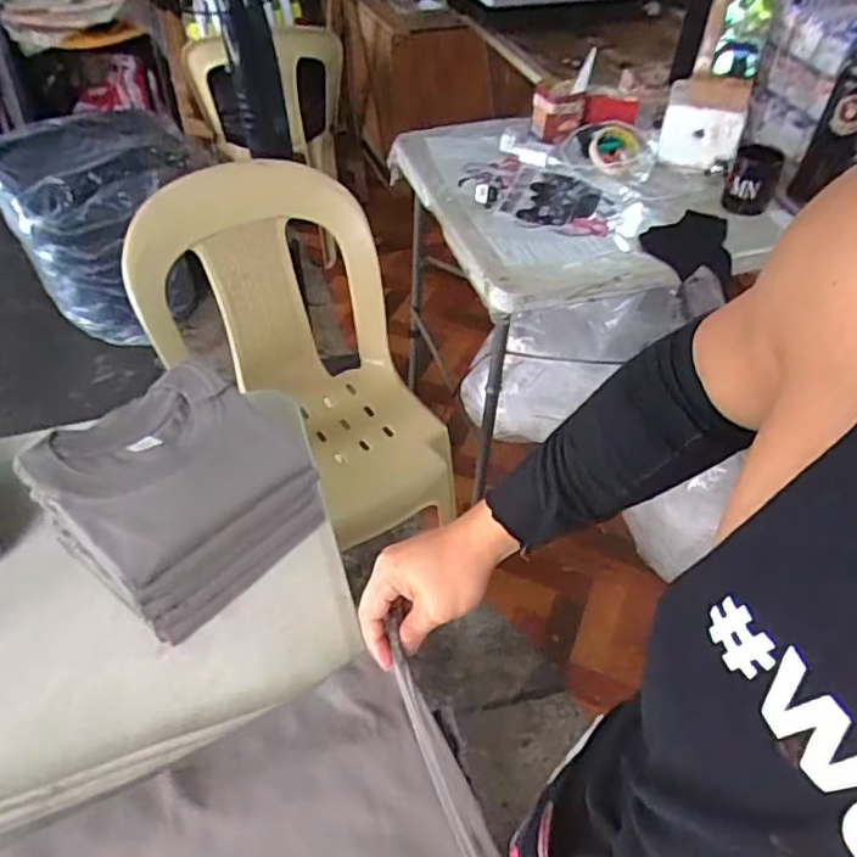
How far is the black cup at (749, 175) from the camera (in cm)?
117.4
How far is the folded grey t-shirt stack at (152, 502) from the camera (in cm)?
67.2
